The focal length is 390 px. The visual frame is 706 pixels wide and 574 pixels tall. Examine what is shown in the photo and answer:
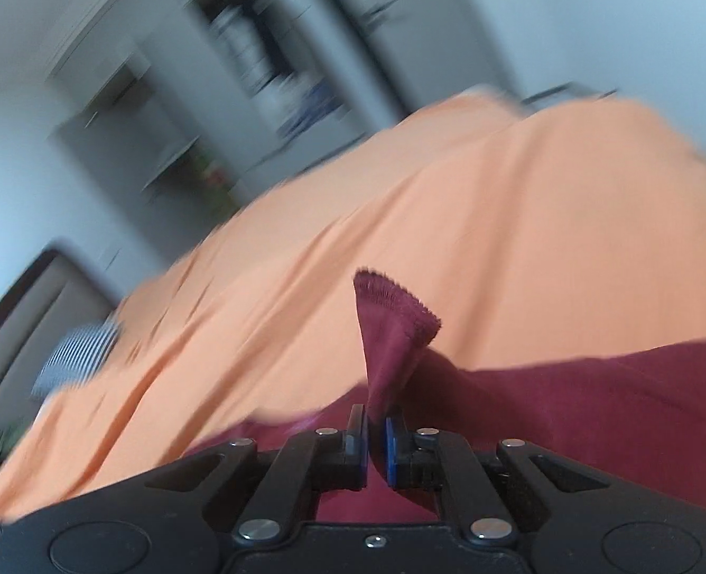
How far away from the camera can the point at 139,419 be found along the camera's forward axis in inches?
23.11

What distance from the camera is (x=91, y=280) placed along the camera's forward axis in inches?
77.43

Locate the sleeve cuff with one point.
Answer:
(393, 321)

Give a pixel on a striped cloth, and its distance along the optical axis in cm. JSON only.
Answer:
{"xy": [76, 353], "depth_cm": 140.6}

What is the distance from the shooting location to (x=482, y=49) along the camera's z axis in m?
2.091

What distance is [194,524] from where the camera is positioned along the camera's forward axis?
0.053 metres

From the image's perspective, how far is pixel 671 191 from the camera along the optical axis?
0.292 meters

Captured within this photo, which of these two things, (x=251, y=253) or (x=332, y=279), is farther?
(x=251, y=253)

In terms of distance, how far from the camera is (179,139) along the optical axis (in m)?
2.990

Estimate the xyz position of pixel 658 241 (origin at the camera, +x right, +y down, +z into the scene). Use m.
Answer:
(0.266, -0.046, 0.271)

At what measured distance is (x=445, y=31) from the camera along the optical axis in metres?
1.962

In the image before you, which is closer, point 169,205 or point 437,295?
point 437,295

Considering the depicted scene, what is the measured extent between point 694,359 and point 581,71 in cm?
252.4

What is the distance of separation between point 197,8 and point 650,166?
112.85 inches

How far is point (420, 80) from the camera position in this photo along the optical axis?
6.737 ft

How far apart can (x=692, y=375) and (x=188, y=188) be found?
360.9 cm

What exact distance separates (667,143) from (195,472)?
0.552 metres

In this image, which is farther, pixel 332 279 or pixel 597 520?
pixel 332 279

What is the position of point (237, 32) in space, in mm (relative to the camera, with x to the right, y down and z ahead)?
(-830, -1780, 2265)
